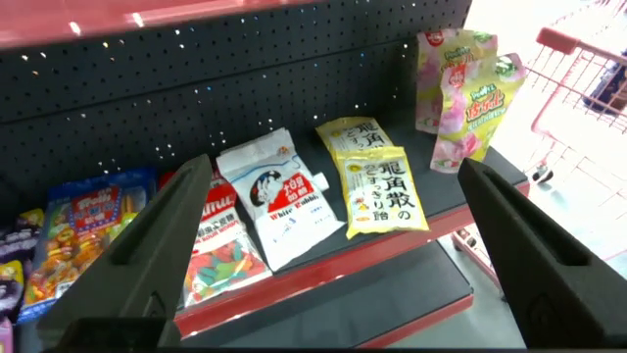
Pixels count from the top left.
The true width of the yellow packet @ <382, 200> is 12.4 centimeters.
Edge to edge, the white packet @ <262, 167> spans 12.2 centimeters.
From the lens, the white packet @ <262, 167> is about 55.8 centimeters away.
From one end to the other, the white packet @ <262, 167> is roughly 21.3 centimeters.
